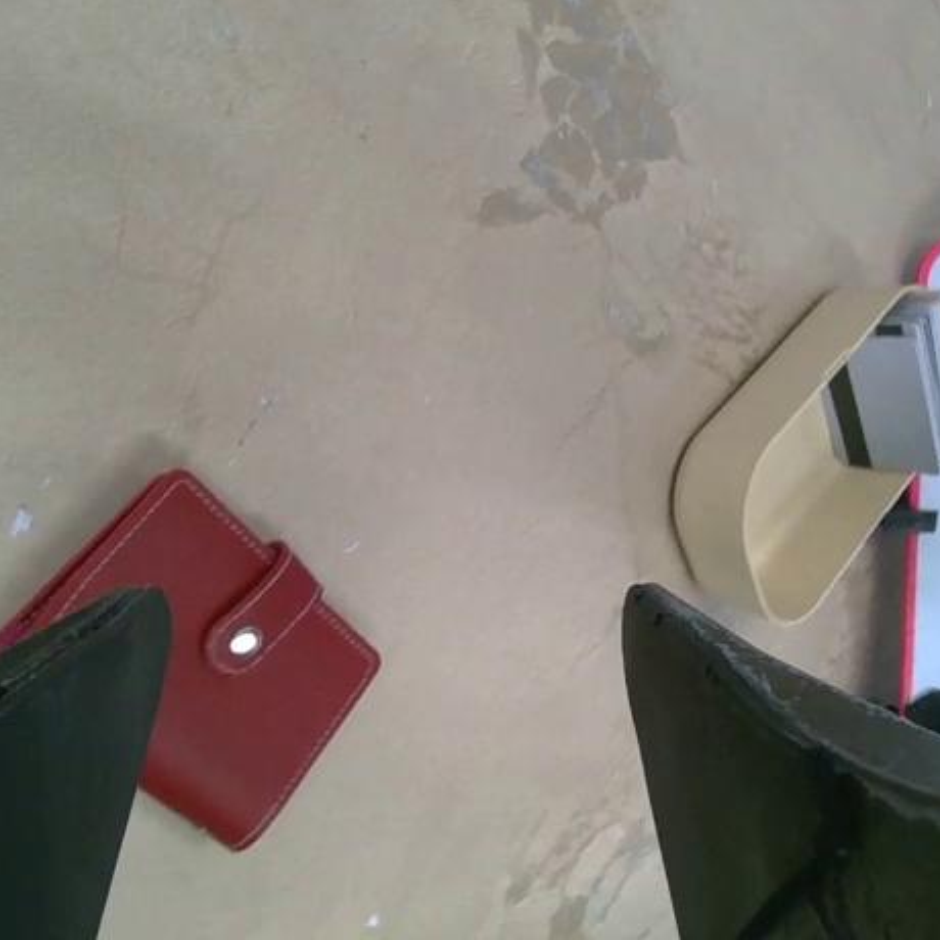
**Question:** How far laterally do the gripper fingers have to travel to be aligned with the red cover near 260,703?
[a] left by 4.8 cm
[b] right by 4.8 cm
**Answer:** a

